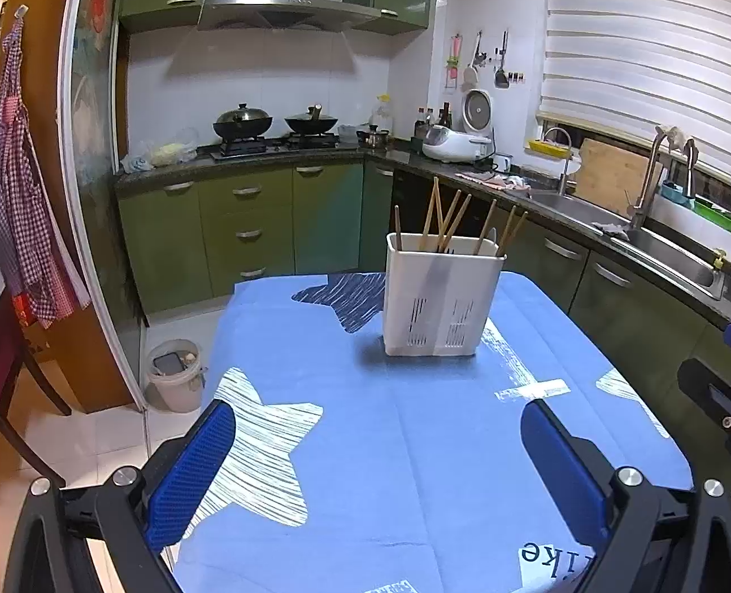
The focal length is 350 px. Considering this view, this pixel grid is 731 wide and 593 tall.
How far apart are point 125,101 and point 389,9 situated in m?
1.582

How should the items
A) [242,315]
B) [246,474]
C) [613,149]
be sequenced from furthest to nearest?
[613,149]
[242,315]
[246,474]

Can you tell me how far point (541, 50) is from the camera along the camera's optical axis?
49.23 inches

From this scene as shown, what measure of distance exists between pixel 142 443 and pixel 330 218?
143.9 centimetres

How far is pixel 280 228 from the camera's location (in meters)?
1.749

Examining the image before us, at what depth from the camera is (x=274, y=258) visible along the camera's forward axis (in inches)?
71.59

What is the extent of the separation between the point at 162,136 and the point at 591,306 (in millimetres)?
2209

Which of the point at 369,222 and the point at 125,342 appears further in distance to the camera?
the point at 369,222

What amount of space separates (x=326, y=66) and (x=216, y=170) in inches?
43.30

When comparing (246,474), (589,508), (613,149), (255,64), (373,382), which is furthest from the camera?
(255,64)

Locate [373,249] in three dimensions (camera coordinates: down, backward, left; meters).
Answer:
(-0.261, -1.928, -0.042)

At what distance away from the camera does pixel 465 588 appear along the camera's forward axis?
207mm

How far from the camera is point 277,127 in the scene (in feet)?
6.426

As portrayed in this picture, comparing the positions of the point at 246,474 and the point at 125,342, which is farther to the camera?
the point at 125,342

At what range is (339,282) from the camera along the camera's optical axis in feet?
2.130

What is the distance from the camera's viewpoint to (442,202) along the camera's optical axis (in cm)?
132.9

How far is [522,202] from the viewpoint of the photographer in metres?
1.021

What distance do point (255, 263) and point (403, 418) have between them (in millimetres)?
1567

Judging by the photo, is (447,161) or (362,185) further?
(362,185)

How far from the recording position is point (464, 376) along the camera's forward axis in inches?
17.61

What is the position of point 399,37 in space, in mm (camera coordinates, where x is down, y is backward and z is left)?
(-1790, -1901, -213)

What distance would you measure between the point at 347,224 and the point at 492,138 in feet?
3.065

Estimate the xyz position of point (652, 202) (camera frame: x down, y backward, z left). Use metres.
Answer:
(-0.388, -0.996, -1.137)
